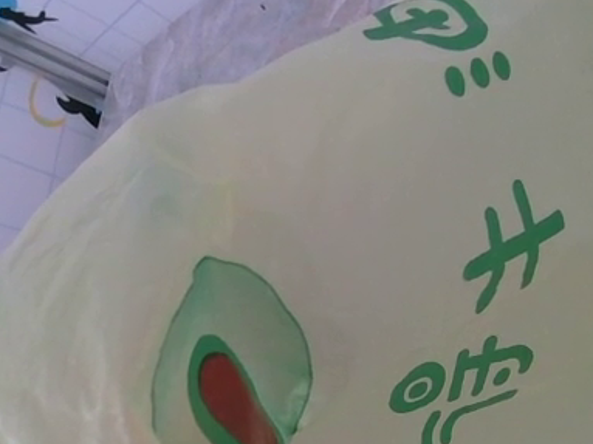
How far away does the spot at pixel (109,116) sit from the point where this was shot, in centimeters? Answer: 78.0cm
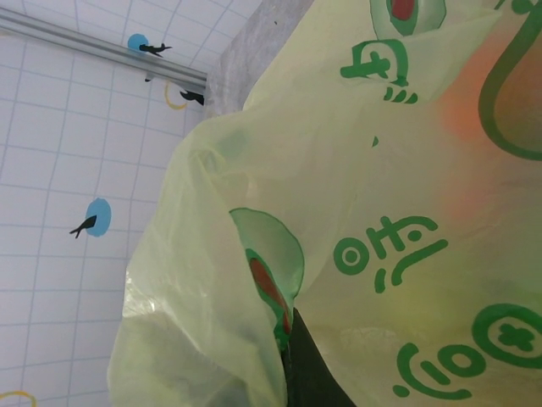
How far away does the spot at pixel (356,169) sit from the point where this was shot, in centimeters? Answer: 21.3cm
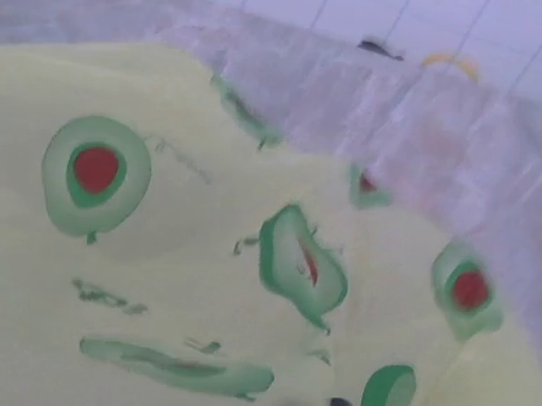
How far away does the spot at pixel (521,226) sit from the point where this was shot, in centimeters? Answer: 42.5cm
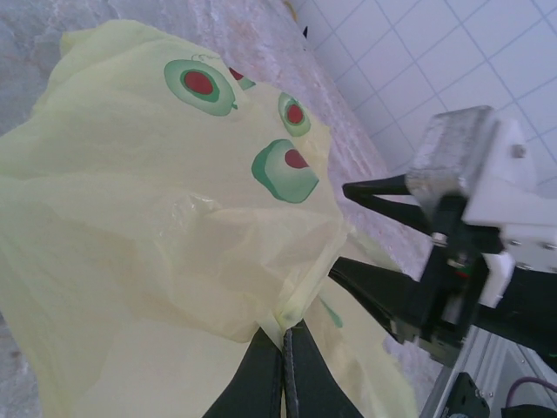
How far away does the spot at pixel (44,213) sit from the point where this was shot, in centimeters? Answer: 23.0cm
